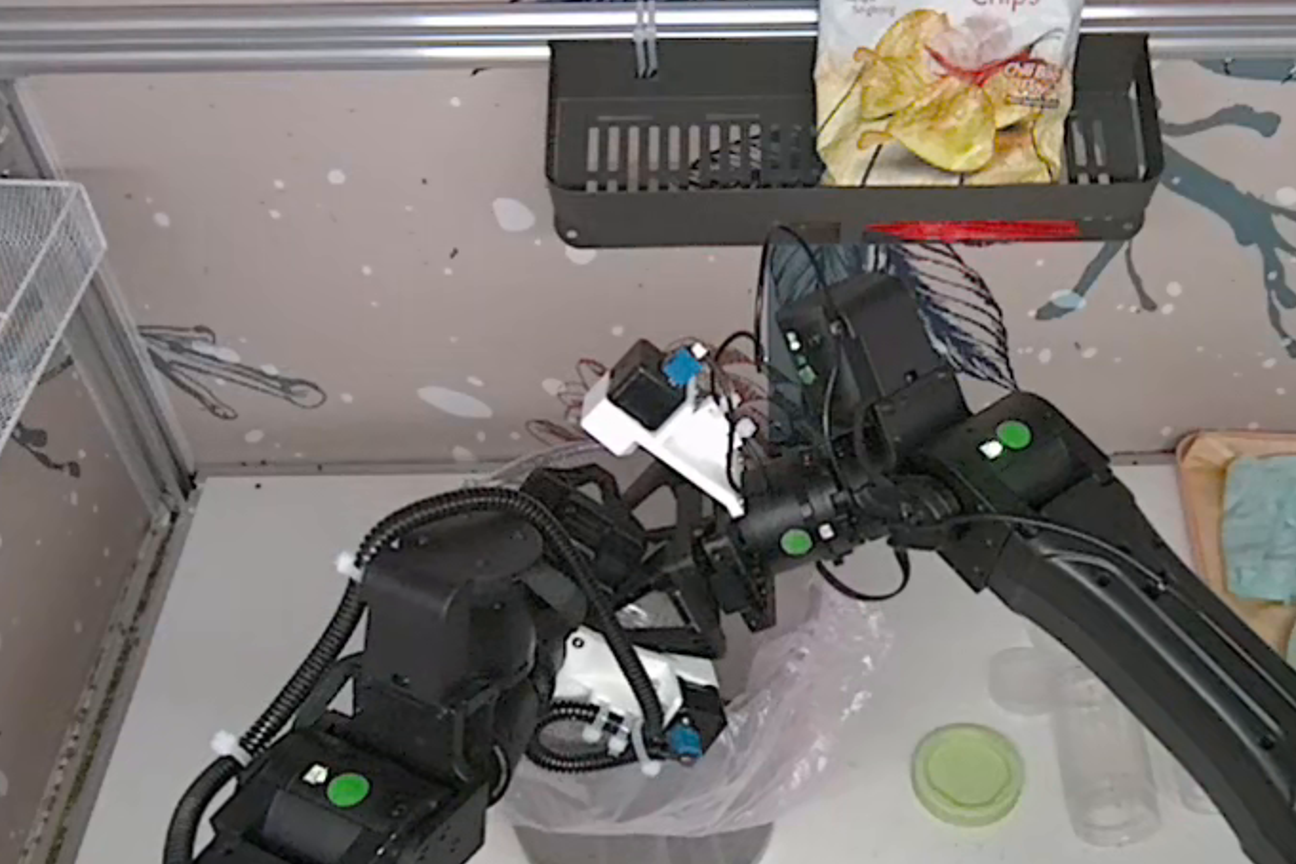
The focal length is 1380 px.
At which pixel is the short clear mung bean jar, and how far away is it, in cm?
(1110, 758), 101.2 cm
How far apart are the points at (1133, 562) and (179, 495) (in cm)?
97.1
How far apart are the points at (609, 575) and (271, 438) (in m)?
0.716
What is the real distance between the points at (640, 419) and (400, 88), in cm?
49.5
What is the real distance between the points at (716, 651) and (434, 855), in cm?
20.9
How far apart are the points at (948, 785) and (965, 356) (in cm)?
40.8
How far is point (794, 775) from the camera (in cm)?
84.6
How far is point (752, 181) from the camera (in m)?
1.089
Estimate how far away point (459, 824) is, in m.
0.551
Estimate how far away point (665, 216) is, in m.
0.951
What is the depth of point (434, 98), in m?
1.029
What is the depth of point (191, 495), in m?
1.268
